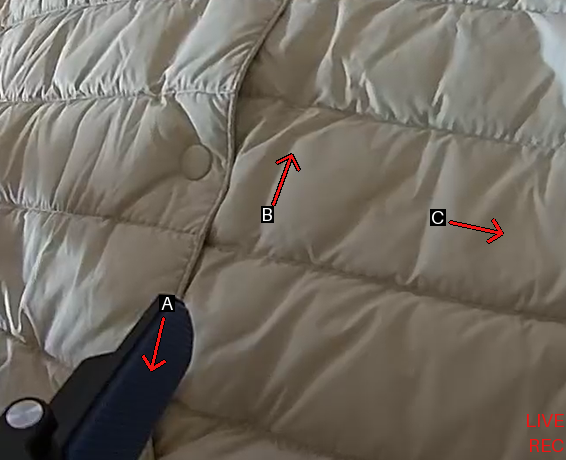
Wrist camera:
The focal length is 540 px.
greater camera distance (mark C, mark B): Mark B
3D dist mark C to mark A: 7.9 cm
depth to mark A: 10.2 cm
